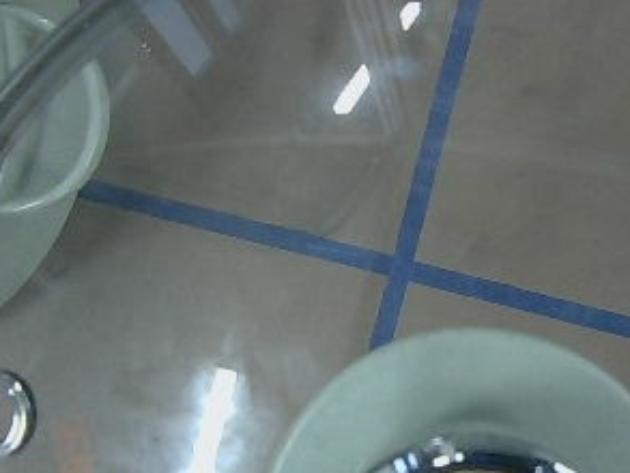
- pixel (160, 439) minus pixel (394, 366) depth: 13.1 cm
- range to pixel (336, 431): 15.8 cm
- pixel (16, 392) depth value: 26.4 cm
- pixel (342, 398) distance to camera: 15.7 cm
- pixel (16, 392) to pixel (336, 431) straight line: 13.3 cm
- distance pixel (160, 439) to pixel (394, 366): 14.8 cm
